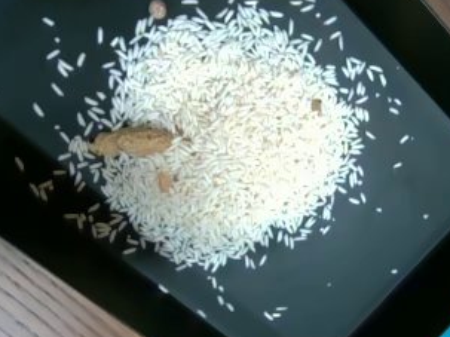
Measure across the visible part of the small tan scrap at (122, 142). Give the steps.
Actual size ≈ 3.7 cm
Opposite edges: (92, 142), (171, 142)
Size in the image = 171 − 92 = 79 px
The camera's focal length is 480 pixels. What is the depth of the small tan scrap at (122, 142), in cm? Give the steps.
Distance from the camera = focal length × actual size / size in the image = 480 × 3.7 / 79 = 22.5 cm
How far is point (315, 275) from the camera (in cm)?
26.1
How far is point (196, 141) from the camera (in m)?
0.230
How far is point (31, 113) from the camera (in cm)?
21.9
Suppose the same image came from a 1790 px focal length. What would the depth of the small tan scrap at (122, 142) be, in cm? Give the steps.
Distance from the camera = focal length × actual size / size in the image = 1790 × 3.7 / 79 = 83.8 cm
